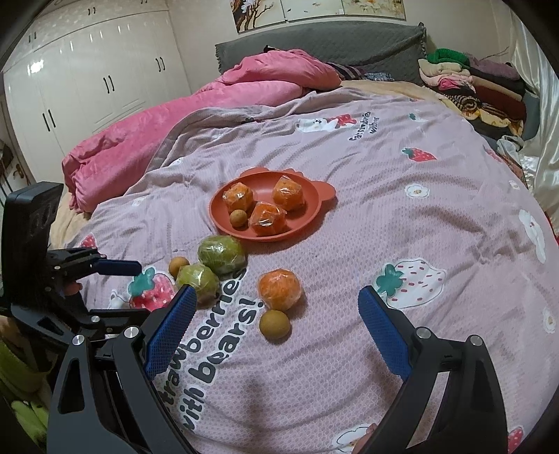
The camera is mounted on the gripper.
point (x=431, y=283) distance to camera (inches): 6.0
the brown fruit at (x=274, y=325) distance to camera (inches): 6.5
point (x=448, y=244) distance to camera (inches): 7.1
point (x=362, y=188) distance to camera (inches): 10.9
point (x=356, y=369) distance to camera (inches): 5.1
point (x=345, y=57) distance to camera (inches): 53.9
